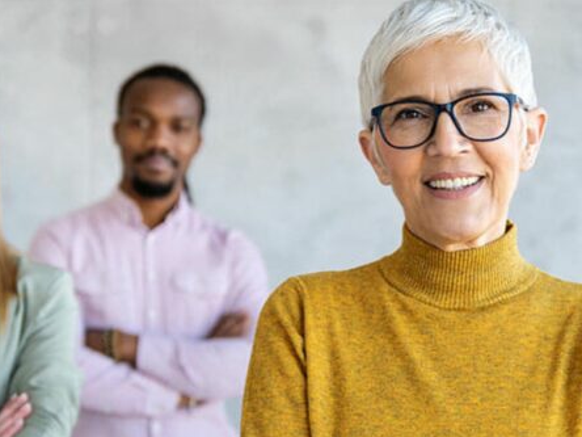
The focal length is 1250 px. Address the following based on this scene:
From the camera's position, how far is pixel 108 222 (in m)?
3.81

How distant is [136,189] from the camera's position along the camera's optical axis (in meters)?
3.83

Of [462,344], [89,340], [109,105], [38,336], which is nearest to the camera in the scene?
[462,344]

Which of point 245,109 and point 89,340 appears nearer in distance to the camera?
point 89,340

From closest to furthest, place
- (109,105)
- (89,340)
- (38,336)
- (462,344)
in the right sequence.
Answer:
1. (462,344)
2. (38,336)
3. (89,340)
4. (109,105)

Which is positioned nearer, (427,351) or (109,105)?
(427,351)

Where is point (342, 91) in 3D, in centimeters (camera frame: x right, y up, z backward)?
(23, 57, -556)

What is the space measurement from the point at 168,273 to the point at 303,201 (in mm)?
1917

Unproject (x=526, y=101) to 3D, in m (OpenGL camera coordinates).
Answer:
(0.36, 0.18, -1.89)

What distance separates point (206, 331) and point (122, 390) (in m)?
0.33

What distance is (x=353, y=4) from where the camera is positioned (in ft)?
18.2

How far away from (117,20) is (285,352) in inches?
151

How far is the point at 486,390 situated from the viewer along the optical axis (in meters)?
1.84

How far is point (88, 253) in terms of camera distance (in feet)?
12.3

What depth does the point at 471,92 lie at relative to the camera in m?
1.84

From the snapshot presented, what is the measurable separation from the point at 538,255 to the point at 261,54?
1.52m

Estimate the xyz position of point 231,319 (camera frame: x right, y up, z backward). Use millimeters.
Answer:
(-172, -292, -3608)

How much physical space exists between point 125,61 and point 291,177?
892 millimetres

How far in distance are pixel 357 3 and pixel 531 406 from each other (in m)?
3.92

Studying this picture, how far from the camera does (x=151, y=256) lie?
3.72 m

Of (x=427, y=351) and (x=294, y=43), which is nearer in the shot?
(x=427, y=351)

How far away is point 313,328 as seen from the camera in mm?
1921

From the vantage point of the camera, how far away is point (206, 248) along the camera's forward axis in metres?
3.78
